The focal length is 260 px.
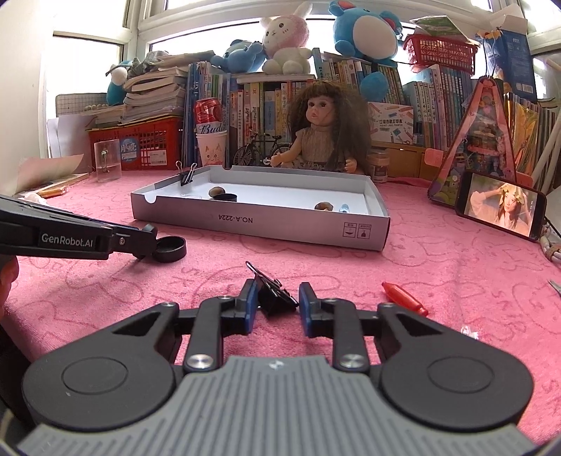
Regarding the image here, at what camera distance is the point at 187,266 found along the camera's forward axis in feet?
0.70

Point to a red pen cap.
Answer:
[403, 298]

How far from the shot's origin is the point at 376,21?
0.52 meters

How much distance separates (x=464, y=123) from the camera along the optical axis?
1.115 feet

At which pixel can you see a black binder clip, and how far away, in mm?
[275, 298], 142 mm

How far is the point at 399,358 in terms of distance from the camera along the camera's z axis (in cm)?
5.4

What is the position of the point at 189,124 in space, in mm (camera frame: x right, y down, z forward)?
(-244, -273, 661)

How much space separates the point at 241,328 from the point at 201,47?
40.16 inches

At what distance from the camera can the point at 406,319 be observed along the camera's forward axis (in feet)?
0.25

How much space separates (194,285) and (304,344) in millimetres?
97

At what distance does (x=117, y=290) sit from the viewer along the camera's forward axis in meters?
0.17

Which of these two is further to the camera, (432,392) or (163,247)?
(163,247)

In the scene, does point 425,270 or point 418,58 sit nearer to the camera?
point 425,270

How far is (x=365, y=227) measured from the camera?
9.45 inches

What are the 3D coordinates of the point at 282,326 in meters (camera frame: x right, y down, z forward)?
(0.003, 0.060, 0.145)

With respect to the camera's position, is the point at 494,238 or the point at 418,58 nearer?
the point at 494,238

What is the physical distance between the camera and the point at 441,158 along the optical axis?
42.2 cm

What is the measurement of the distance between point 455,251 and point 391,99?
19.67 inches
